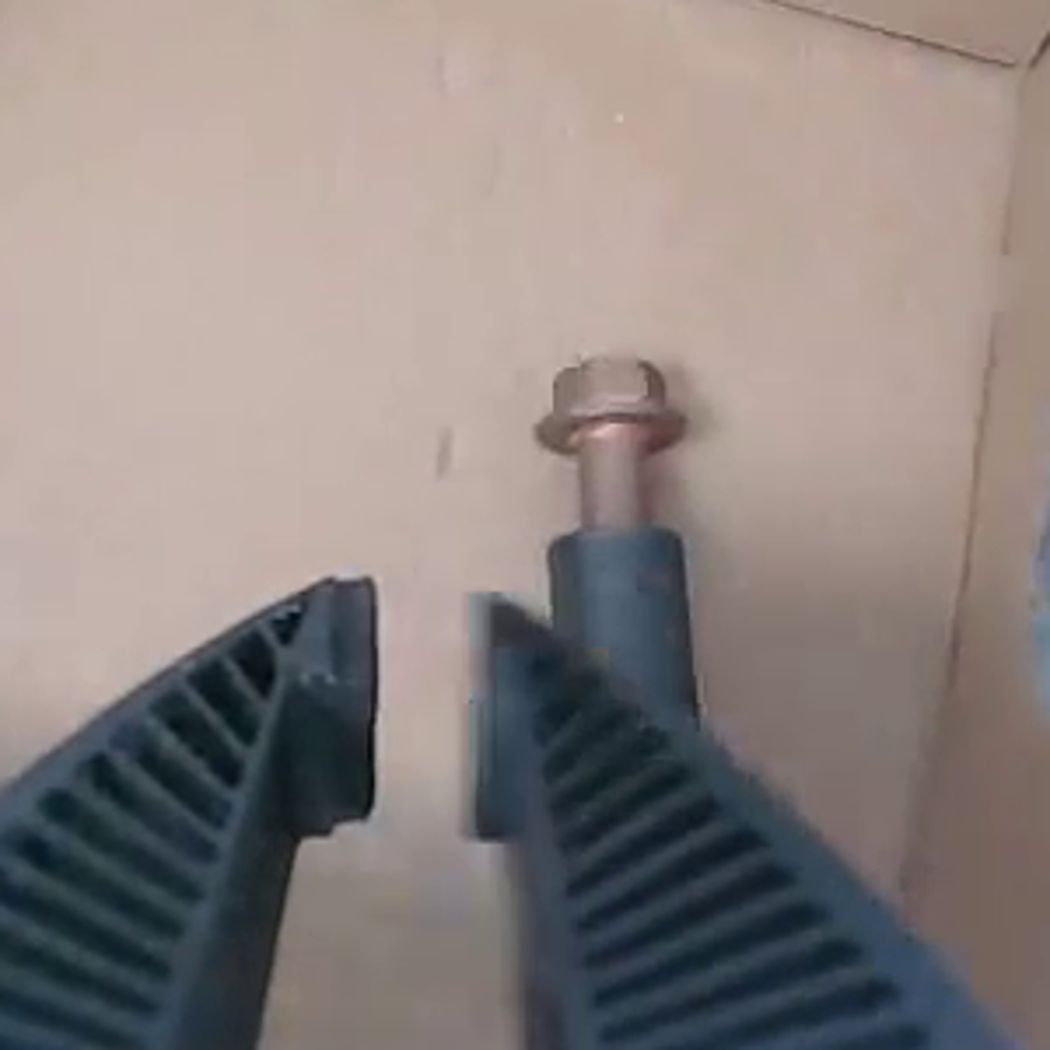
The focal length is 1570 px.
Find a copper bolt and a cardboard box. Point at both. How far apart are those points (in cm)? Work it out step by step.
Copper bolt: at (614, 418), depth ≈ 21.0 cm
Cardboard box: at (124, 15), depth ≈ 24.6 cm
Difference in the image plane ≈ 9.6 cm
Depth difference = 24.6 − 21.0 = 3.6 cm
Total distance = √(difference in the image plane² + depth difference²) = √(9.6² + 3.6²) = 10.3 cm
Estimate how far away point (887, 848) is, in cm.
20.6
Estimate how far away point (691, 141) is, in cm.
24.6
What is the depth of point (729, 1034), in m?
0.085
